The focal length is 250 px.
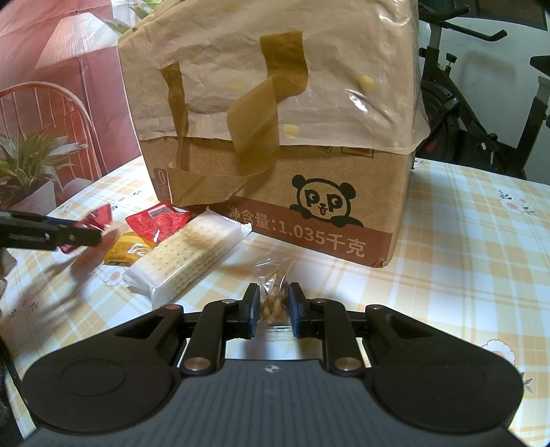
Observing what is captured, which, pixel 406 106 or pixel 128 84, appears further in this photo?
pixel 128 84

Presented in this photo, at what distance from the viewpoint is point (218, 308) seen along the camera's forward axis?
3.54 inches

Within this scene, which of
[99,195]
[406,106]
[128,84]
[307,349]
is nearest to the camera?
[406,106]

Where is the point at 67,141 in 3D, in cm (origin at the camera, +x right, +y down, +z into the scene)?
(-47.2, -19.9, 42.4)

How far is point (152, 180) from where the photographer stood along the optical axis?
0.304 metres

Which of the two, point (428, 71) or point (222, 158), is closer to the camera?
point (222, 158)

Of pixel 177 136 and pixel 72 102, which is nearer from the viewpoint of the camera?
pixel 177 136

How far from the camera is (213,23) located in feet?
0.435

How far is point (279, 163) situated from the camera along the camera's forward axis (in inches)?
7.00

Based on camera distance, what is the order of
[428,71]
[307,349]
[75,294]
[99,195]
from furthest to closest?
[428,71] > [99,195] > [75,294] > [307,349]

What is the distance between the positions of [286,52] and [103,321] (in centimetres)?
23.5

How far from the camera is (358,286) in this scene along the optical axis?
17.0 centimetres

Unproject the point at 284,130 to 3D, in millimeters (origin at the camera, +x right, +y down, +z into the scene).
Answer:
(8, -60, 152)

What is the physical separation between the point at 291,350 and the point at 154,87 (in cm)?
25.1

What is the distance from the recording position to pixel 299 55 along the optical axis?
0.122 m

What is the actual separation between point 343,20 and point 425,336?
145 mm

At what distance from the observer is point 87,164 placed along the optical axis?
1.605 feet

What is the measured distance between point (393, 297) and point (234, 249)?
0.137 m

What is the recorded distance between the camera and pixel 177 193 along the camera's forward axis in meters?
0.199

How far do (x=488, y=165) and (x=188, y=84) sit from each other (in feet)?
3.533

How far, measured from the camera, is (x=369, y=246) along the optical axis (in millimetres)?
172

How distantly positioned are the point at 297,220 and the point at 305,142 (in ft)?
0.220

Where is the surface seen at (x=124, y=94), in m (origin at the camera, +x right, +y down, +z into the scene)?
(-0.381, -0.341, 0.514)
